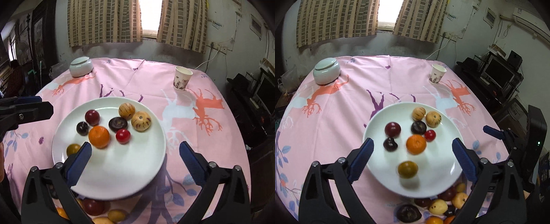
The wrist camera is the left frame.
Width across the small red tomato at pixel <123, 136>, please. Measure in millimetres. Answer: Roughly 32mm
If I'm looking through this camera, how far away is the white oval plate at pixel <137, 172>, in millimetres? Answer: Roughly 176mm
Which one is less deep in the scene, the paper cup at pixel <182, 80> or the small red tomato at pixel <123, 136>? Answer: The small red tomato
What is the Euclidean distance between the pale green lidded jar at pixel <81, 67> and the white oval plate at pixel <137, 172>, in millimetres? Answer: Roughly 518mm
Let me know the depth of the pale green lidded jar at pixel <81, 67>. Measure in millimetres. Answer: Roughly 447mm
